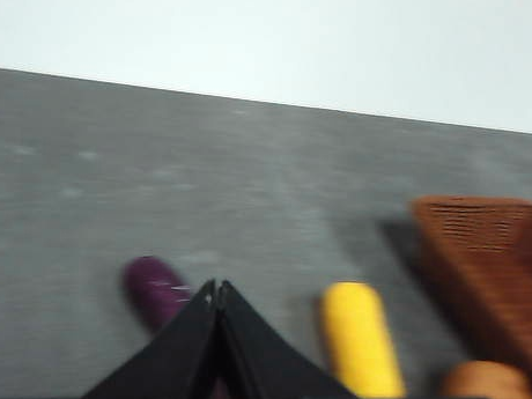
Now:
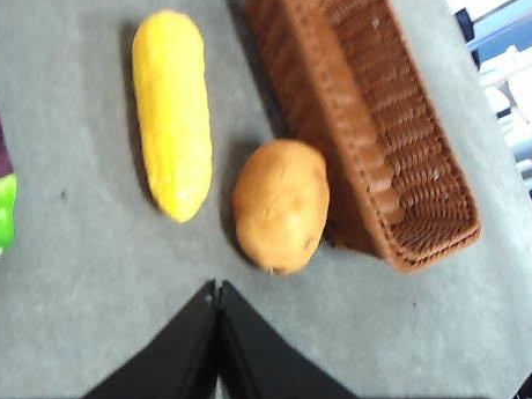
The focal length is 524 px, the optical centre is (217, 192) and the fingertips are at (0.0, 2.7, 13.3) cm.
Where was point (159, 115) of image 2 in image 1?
[340, 357]
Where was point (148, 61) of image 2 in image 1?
[329, 319]
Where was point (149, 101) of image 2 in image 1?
[335, 347]
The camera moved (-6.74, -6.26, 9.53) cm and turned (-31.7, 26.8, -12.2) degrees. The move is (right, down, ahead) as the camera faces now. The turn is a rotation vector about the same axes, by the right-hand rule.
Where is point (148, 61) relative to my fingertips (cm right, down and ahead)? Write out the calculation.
In image 1: (329, 319)
Lens distortion: small
Without the rotation = (329, 319) rotated by (31.7, -26.8, 12.2) degrees = (76, 11)
Disparity in x = 76 - 148 = -72 px
Pixels from centre = 76 - 217 = -141 px
Depth = (focal length × move right - pixels from centre × move ahead) / disparity = (524 × (-6.74) - (-141) × 9.53) / (-72) = (-3531.76 - (-1343.73)) / (-72) = -2188.03 / (-72) = 30.4 cm
Right of the camera = (x - centre x) × depth / focal length = (148 - 217) × 30.4 / 524 = -4.0 cm
Down from the camera = (y - centre y) × depth / focal length = (61 - 192) × 30.4 / 524 = -7.6 cm
From the fingertips = (right, down, depth) - fingertips = (-4.0, -7.6, 30.4) - (0.0, 2.7, 13.3) = (-4.0, -10.3, 17.1) cm
Is that point where the fingertips would close? no
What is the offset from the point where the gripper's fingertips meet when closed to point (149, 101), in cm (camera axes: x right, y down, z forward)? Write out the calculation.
In image 1: (335, 347)
Lens distortion: small
Without the rotation = (335, 347) rotated by (31.7, -26.8, 12.2) degrees = (77, 40)
Disparity in x = 77 - 149 = -72 px
Pixels from centre = 77 - 217 = -140 px
Depth = (focal length × move right - pixels from centre × move ahead) / disparity = (524 × (-6.74) - (-140) × 9.53) / (-72) = (-3531.76 - (-1334.2)) / (-72) = -2197.56 / (-72) = 30.5 cm
Right of the camera = (x - centre x) × depth / focal length = (149 - 217) × 30.5 / 524 = -4.0 cm
Down from the camera = (y - centre y) × depth / focal length = (101 - 192) × 30.5 / 524 = -5.3 cm
From the fingertips = (right, down, depth) - fingertips = (-4.0, -5.3, 30.5) - (0.0, 2.7, 13.3) = (-4.0, -8.0, 17.2) cm
Is that point where the fingertips would close? no
